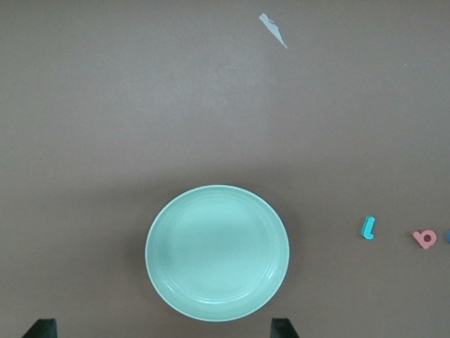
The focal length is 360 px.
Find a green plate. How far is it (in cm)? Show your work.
Position in the image: (217, 246)
Edges: (146, 253), (288, 253)
Apparent size = 288 - 146 = 142 px
Physical size ≈ 19.6 cm
Depth = focal length * physical size / apparent size = 360 * 19.6 / 142 = 49.7 cm
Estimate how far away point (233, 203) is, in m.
0.50
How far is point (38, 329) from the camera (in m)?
0.14
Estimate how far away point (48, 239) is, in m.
0.52
